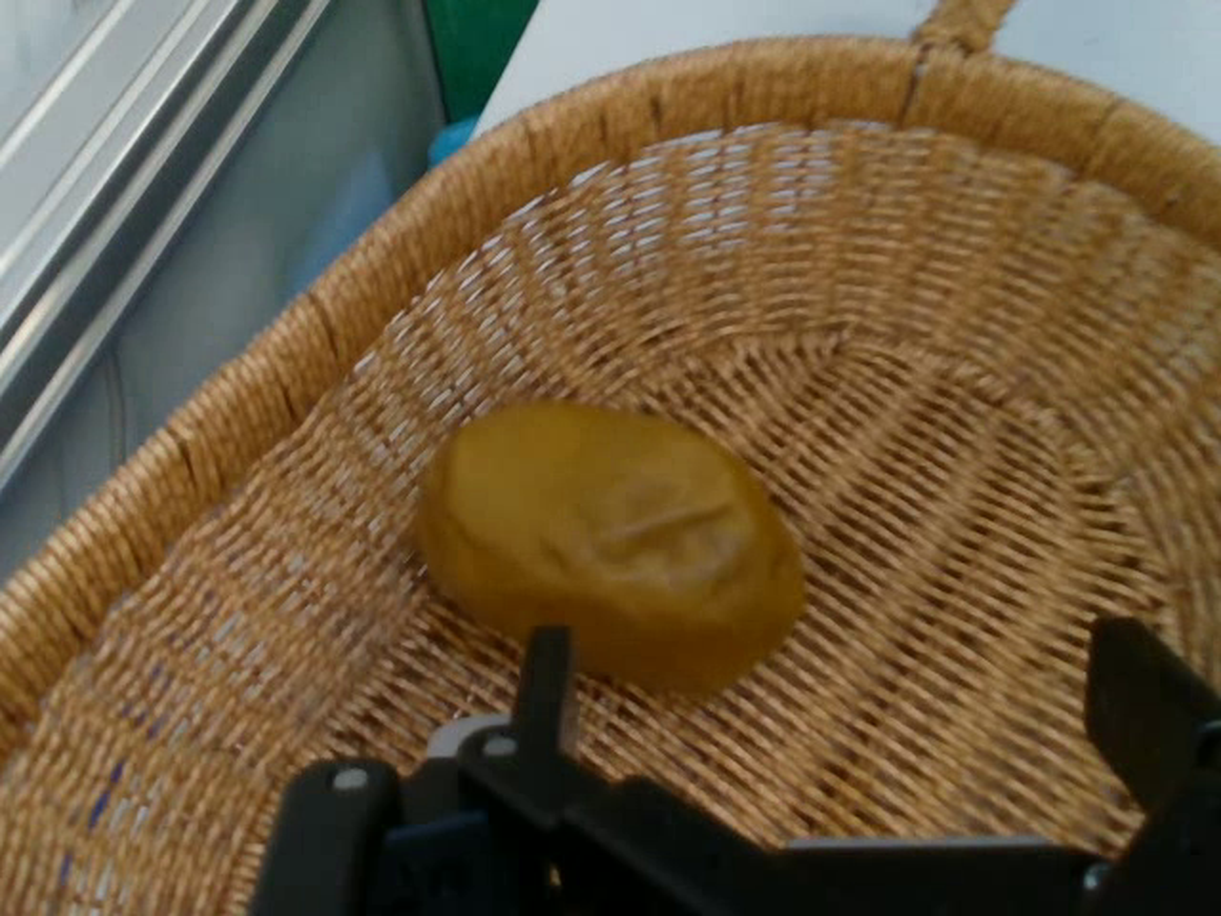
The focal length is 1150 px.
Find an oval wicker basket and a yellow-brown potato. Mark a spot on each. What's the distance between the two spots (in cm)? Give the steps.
Oval wicker basket: pixel (231, 411), depth ≈ 25.2 cm
Yellow-brown potato: pixel (611, 542), depth ≈ 24.5 cm
Gap across the image ≈ 8.7 cm
Depth gap = 25.2 - 24.5 = 0.7 cm
Total distance = sqrt(gap across the image^2 + depth gap^2) = sqrt(8.7^2 + 0.7^2) = 8.7 cm
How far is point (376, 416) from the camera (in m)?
0.29
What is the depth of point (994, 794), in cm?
27.1
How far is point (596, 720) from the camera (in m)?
0.28
